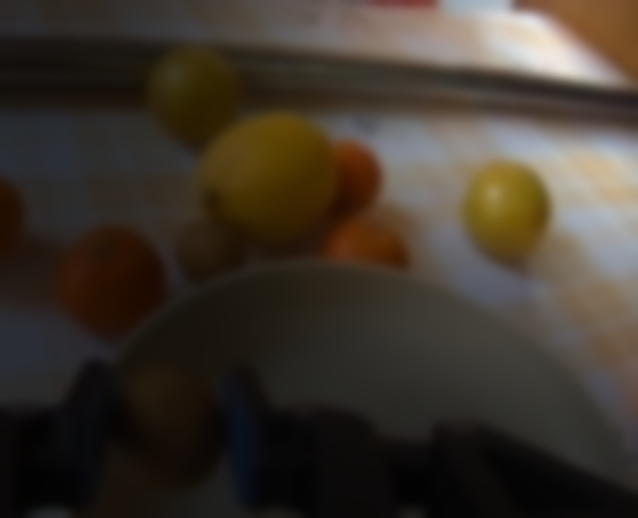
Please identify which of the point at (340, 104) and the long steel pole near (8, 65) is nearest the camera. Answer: long steel pole near (8, 65)
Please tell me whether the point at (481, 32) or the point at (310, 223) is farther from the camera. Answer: point at (481, 32)
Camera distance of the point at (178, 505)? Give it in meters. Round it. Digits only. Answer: 0.20
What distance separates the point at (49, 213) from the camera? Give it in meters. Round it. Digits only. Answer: 0.28
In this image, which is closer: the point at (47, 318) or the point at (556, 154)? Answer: point at (47, 318)
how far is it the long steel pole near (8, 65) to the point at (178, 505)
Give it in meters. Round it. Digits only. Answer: 0.24
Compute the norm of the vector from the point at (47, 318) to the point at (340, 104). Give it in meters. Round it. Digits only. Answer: 0.24
